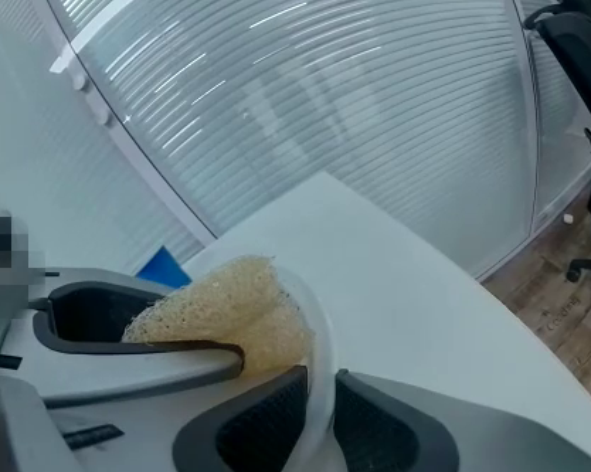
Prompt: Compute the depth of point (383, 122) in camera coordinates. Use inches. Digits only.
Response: 17

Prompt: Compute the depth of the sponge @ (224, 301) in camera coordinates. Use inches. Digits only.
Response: 3

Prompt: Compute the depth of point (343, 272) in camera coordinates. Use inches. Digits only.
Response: 6

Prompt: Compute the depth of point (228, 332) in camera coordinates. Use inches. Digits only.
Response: 3

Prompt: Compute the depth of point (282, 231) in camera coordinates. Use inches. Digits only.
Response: 11

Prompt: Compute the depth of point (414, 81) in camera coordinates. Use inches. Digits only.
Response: 16

